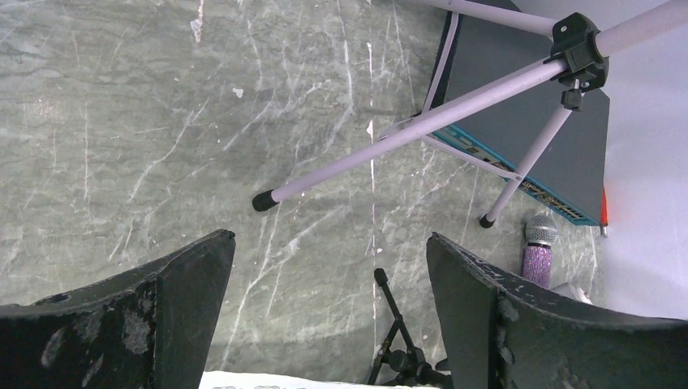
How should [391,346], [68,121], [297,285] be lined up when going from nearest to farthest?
[68,121]
[297,285]
[391,346]

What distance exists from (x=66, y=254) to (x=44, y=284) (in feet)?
0.089

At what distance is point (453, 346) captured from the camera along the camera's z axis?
0.370 ft

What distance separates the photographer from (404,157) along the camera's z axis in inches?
19.81

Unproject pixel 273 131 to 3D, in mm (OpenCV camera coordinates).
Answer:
(-82, -76, 408)

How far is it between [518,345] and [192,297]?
0.091 metres

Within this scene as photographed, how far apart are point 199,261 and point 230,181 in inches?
10.95

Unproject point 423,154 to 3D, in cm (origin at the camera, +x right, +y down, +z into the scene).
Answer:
(11.9, -6.3, 52.2)

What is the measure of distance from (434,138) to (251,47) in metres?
0.286

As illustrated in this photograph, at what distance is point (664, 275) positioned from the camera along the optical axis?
706mm

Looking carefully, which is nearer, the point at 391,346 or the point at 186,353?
the point at 186,353

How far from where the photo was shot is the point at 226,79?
0.388 meters

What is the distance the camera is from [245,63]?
40.0cm

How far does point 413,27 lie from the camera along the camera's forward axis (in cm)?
54.0

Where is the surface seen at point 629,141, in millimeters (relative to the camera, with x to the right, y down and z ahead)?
(638, -124, 772)

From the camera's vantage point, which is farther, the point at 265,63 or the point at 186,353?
the point at 265,63

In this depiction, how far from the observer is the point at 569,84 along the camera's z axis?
0.285 metres

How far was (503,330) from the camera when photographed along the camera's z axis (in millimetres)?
79

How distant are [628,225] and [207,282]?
0.932 m

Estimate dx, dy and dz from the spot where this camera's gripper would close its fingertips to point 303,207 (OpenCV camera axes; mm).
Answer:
(-41, -4, 267)

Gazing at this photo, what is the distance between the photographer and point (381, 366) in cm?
43.9

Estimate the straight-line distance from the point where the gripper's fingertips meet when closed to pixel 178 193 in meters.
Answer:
0.258

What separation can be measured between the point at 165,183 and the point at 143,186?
1.9 centimetres

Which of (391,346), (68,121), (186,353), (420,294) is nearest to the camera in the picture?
(186,353)

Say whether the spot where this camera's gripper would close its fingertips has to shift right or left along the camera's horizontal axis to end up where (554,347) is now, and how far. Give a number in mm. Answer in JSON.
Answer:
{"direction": "right", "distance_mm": 42}

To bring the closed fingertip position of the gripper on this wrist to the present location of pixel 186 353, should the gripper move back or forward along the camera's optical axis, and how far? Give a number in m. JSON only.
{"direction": "back", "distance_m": 0.045}

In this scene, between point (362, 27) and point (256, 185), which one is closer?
point (256, 185)
